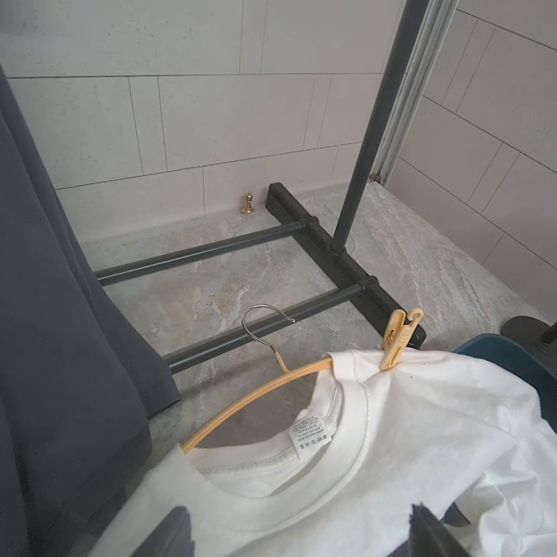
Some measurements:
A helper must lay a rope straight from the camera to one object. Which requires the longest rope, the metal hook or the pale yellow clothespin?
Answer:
the metal hook
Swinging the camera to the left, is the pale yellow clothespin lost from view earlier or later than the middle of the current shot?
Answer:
earlier
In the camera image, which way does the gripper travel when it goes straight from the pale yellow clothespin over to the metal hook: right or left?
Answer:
left
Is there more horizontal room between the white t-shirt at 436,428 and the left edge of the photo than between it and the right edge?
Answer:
yes
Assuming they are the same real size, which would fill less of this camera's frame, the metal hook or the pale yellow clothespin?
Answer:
the metal hook
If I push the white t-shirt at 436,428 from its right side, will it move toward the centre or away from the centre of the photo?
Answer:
toward the centre
